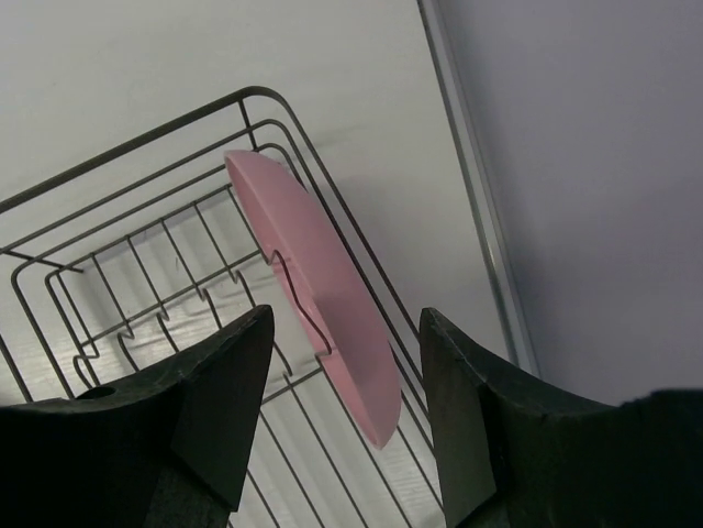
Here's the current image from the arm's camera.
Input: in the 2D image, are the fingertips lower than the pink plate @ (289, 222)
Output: Yes.
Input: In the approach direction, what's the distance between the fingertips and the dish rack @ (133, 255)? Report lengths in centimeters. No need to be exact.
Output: Roughly 15 cm.
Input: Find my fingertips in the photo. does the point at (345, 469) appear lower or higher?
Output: Lower.
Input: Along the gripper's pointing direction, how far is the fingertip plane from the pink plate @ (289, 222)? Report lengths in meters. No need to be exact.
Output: Roughly 0.05 m.
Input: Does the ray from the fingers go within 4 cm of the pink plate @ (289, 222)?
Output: Yes.
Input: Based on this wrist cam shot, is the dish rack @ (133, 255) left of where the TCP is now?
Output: Yes.
